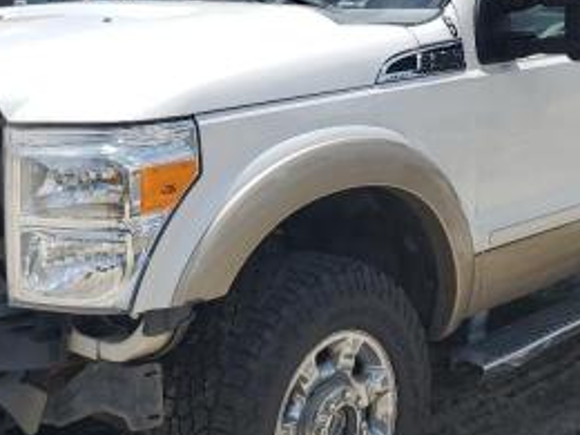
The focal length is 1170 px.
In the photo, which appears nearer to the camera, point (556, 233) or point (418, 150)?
point (418, 150)

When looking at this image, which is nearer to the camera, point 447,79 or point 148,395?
point 148,395

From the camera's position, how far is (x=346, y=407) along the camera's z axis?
10.6ft

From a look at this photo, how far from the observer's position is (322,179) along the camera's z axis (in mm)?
3058

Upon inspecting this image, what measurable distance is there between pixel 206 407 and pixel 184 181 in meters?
0.59

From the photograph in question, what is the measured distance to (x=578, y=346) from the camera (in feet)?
17.0

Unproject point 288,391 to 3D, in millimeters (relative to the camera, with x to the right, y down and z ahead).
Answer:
(-3, 447, 3024)

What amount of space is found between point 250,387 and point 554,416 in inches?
75.2

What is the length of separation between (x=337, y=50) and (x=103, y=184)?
89cm

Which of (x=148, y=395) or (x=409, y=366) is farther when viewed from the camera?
(x=409, y=366)

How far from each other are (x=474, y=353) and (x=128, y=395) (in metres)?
1.33

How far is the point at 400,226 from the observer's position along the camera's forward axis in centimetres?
361

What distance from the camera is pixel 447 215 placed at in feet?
11.5

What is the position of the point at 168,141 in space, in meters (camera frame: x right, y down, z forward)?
(-0.28, -0.18, 2.71)

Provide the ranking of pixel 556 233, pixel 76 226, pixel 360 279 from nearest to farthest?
pixel 76 226
pixel 360 279
pixel 556 233

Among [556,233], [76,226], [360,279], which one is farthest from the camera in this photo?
[556,233]

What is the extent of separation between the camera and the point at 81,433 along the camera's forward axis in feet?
13.7

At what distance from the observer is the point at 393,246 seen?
3.69 metres

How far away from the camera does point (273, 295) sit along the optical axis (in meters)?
3.03

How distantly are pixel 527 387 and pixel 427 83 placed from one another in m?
1.77

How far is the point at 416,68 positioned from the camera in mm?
3406

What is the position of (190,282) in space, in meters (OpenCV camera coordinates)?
(-0.23, 0.15, 2.75)

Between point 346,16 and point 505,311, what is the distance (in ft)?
7.19
